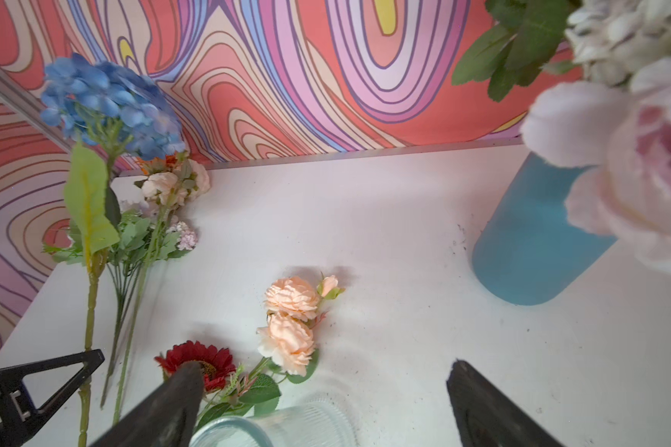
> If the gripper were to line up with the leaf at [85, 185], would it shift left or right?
Left.
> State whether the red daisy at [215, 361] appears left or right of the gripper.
Left.
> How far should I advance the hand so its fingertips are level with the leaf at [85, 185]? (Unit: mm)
Roughly 229 mm.
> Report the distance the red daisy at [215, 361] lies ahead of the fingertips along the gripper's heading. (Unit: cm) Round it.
Roughly 17 cm.
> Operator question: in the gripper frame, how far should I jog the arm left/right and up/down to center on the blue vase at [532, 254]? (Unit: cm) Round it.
19 cm right, then 4 cm down.
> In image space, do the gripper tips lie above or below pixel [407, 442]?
Above.
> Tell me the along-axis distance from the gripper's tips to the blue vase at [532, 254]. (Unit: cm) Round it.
Roughly 14 cm.
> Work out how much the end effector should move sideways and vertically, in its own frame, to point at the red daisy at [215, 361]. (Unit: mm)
142 mm left, then 214 mm down.
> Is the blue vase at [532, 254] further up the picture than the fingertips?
Yes.
